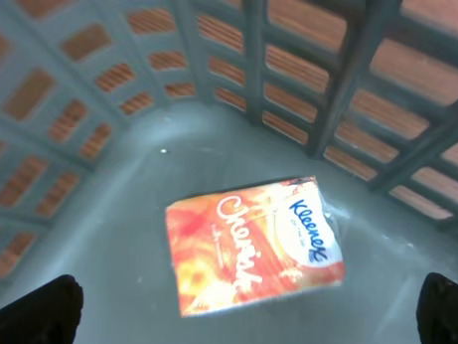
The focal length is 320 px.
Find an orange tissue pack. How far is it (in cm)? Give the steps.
Position in the image: (254, 250)
Endpoints: (173, 260), (331, 229)
Apparent span = sqrt((331 - 173)^2 + (260 - 229)^2) = 161 px
Actual span: about 7.4 cm
Distance = focal length * actual span / apparent span = 320 * 7.4 / 161 = 14.7 cm
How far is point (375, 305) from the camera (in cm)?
16.2
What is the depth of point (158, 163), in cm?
18.7
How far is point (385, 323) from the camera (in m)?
0.160
